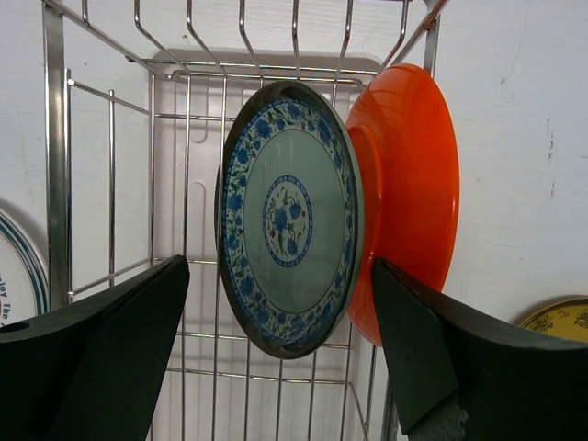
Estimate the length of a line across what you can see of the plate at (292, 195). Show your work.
Actual size ≈ 14.5 cm
Edges: (283, 81), (297, 358)
Apparent size = √((297 - 283)² + (358 - 81)²) = 277 px
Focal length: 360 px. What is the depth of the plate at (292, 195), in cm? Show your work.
Distance = focal length × actual size / apparent size = 360 × 14.5 / 277 = 18.8 cm
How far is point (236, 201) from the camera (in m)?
0.25
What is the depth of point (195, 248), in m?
0.31
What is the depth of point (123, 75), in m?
0.30
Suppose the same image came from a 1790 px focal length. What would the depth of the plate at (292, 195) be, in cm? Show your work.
Distance = focal length × actual size / apparent size = 1790 × 14.5 / 277 = 93.7 cm
